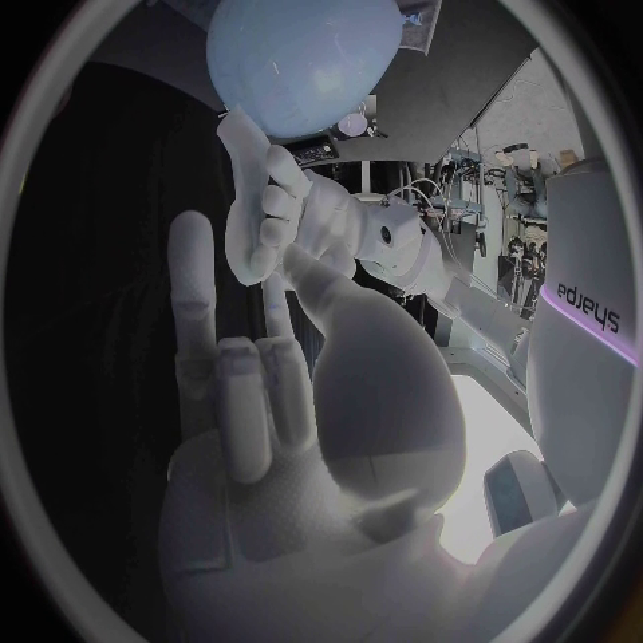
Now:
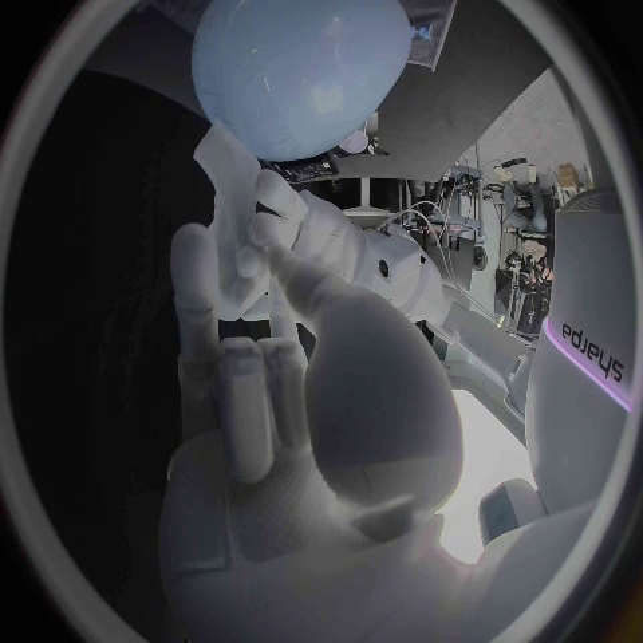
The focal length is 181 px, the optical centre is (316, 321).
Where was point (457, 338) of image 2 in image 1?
[458, 313]
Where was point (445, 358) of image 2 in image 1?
[449, 343]
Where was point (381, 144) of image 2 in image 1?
[379, 126]
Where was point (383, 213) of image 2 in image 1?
[384, 198]
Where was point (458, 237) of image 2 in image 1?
[460, 221]
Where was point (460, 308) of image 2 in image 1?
[460, 283]
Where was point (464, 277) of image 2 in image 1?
[466, 261]
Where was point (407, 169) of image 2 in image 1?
[407, 151]
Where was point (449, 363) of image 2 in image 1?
[452, 350]
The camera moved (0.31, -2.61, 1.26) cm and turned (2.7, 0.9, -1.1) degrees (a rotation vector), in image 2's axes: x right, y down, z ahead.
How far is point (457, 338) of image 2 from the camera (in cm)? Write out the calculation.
In image 1: (458, 313)
Lens distortion: too large to triangulate
Estimated depth ≈ 37.7 cm
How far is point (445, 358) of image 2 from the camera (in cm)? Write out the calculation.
In image 1: (449, 343)
Lens distortion: too large to triangulate
Estimated depth ≈ 281.2 cm
